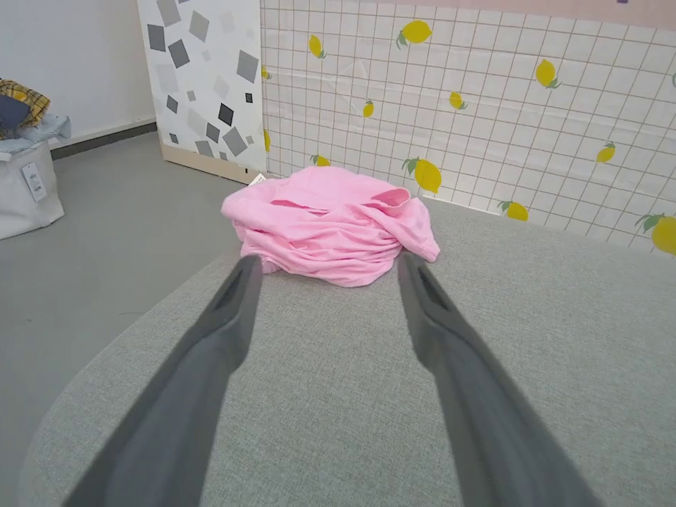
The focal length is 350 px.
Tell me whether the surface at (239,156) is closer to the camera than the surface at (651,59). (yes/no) No.
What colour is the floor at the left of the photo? The floor is grey.
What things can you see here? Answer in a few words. crumpled pink cloth, grey table, lemon-print sheet, patterned white panel, white container with clothes, gripper fingers
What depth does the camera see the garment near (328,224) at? 12.9 in.
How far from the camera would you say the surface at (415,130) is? 37.3 in.
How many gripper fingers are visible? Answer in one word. Two
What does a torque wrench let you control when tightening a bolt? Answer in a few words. how much turning force is applied
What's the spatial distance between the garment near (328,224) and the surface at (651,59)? 32.3 in.
